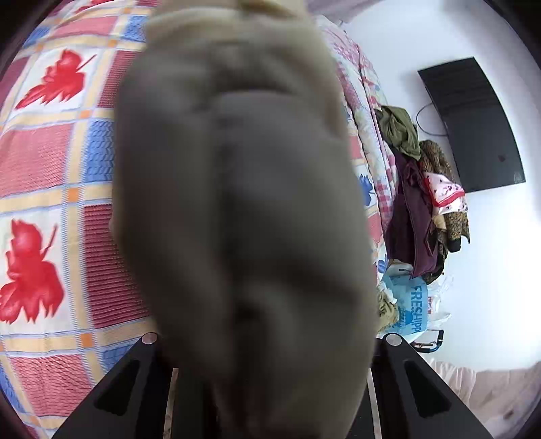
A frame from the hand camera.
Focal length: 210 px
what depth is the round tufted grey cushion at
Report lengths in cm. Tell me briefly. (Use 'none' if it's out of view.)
none
